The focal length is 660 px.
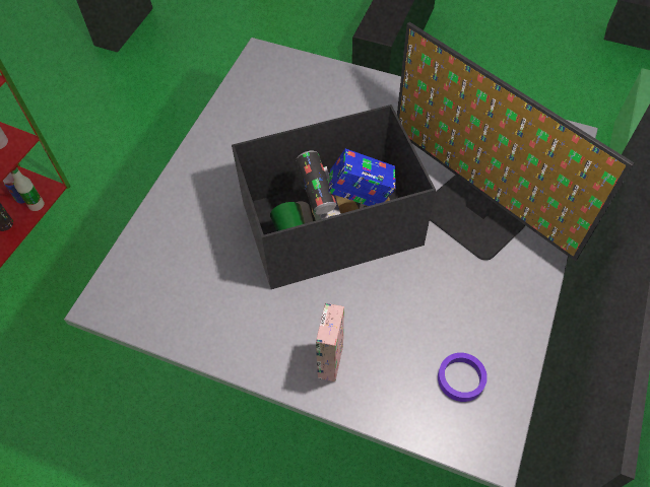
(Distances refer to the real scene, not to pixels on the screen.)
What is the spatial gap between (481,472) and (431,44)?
861mm

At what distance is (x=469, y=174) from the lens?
1.518 meters

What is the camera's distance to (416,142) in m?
1.597

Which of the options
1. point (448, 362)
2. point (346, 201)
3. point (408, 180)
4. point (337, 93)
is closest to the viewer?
point (448, 362)

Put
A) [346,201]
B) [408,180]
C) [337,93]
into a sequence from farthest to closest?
[337,93], [346,201], [408,180]

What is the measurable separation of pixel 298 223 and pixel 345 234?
0.386 ft

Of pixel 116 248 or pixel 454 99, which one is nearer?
pixel 454 99

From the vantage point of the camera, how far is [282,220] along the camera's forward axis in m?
1.477

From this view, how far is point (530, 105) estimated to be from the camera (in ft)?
4.087

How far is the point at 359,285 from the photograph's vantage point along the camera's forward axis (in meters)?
1.523

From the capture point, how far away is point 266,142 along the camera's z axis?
4.893 feet

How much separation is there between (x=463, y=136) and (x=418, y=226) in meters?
0.222

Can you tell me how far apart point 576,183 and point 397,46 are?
155.9 cm

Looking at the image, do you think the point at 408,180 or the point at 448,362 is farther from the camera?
the point at 408,180

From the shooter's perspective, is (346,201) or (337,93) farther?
(337,93)

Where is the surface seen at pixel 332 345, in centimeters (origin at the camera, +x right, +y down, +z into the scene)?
(1.4, 19.2, 124.2)

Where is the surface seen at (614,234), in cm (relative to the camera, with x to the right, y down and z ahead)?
(68.8, -2.0, 157.1)

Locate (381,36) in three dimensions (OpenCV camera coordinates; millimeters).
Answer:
(221, -813, 2590)

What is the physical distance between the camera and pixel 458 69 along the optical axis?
133.2 cm

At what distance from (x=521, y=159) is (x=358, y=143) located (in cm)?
40.9

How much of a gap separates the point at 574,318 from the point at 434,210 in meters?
0.491

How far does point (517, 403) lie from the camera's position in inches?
53.91

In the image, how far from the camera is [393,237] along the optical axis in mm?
1504
